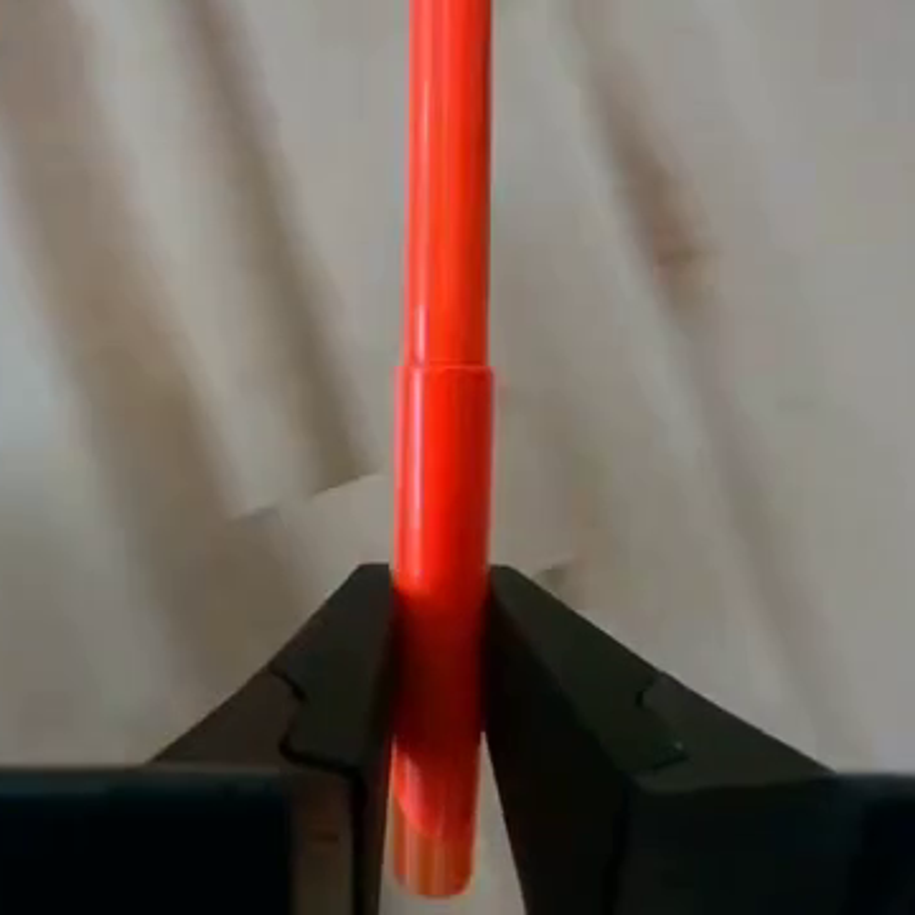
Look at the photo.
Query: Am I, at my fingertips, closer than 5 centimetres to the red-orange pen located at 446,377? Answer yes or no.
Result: yes
